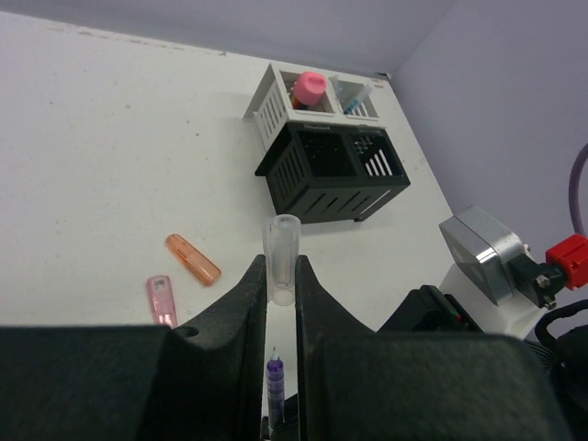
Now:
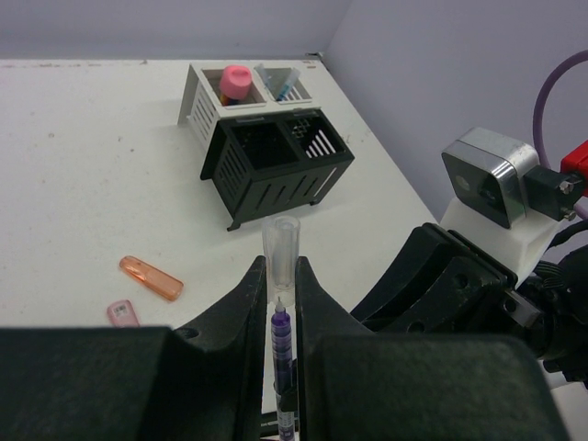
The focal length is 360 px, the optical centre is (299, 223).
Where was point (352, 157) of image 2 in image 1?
[408, 183]
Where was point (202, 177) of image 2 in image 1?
[257, 173]
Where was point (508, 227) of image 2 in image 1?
moved
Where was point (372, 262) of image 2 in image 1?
[405, 290]
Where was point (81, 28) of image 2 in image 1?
[174, 13]
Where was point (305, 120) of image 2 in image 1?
[367, 138]
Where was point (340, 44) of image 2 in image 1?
[412, 69]
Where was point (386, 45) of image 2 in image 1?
[459, 78]
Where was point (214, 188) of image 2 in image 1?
[266, 186]
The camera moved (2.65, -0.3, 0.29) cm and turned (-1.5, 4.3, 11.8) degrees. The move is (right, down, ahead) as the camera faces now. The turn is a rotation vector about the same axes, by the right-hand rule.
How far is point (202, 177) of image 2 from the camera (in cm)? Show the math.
Same point in image 1: (257, 173)
Lens distortion: small
Without the rotation = (257, 173) rotated by (1.5, -4.3, -11.8) degrees = (219, 175)
Disparity in x = 219 - 202 = 17 px
Pixels from centre = 219 - 299 = -80 px
Depth = (focal length * move right - pixels from centre * move ahead) / disparity = (360 * 2.65 - (-80) * 0.29) / 17 = (954 - (-23.2)) / 17 = 977.2 / 17 = 57.5 cm
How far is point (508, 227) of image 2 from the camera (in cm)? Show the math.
Same point in image 1: it moved, so can't triangulate
Depth ≈ 17.8 cm
